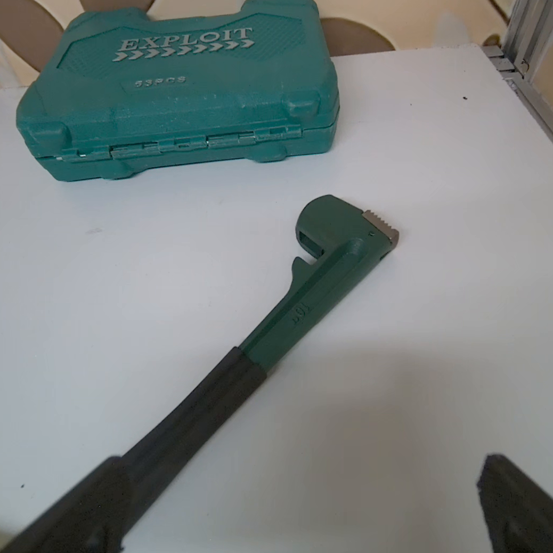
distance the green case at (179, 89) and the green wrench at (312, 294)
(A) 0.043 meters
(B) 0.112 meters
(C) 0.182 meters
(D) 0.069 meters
C
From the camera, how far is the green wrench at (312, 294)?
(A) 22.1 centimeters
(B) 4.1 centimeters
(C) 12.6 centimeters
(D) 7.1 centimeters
A
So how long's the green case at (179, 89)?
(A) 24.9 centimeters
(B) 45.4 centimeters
A
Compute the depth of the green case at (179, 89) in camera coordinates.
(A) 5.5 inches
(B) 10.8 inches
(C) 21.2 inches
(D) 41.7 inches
B
